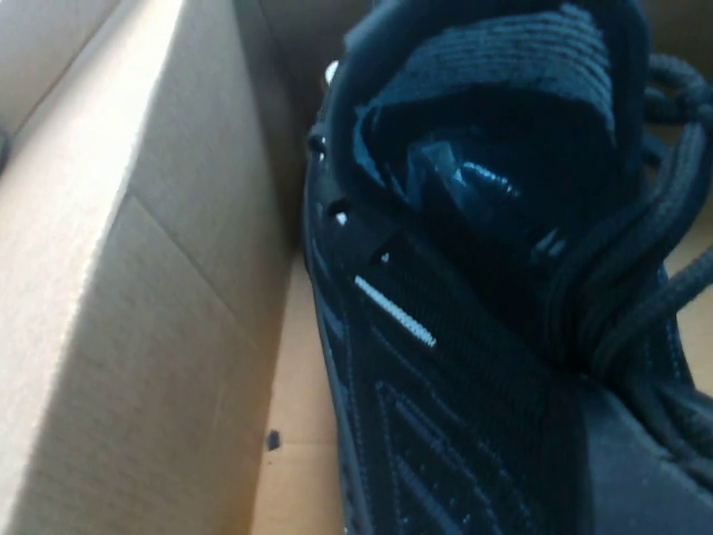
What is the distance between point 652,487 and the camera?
0.216 feet

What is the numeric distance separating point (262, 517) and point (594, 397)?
0.18 metres

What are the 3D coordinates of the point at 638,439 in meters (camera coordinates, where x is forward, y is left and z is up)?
(0.080, -0.034, -0.018)

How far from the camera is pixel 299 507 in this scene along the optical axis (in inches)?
9.83

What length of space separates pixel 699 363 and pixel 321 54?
0.671 ft

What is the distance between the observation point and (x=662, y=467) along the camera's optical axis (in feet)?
0.23

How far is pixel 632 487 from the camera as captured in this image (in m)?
0.07

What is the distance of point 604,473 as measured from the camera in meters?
0.07

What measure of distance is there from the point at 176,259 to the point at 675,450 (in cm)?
17.3

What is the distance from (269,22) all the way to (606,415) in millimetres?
257

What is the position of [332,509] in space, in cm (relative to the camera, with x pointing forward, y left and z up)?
(24.6, 0.7, -8.2)

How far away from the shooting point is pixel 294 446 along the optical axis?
26.3 cm

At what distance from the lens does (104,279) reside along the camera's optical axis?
0.606ft

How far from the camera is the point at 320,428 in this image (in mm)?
264

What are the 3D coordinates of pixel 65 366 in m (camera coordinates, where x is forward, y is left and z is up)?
(0.168, 0.071, -0.021)

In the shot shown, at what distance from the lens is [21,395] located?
6.46 inches
